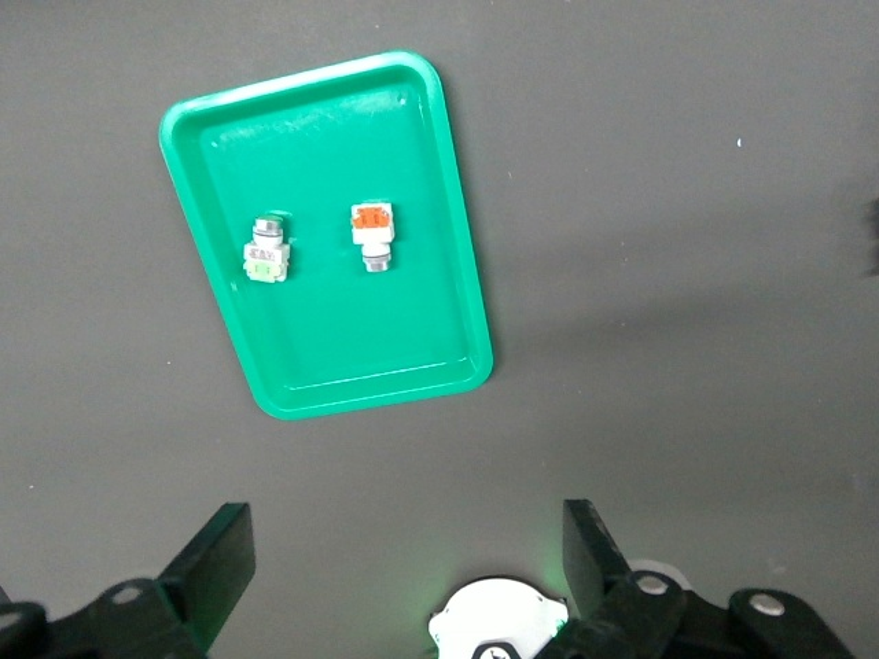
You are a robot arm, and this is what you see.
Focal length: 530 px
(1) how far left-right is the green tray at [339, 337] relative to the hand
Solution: left 10.3cm
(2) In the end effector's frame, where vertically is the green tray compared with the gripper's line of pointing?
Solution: up 2.4cm
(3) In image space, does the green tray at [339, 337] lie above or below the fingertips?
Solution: above
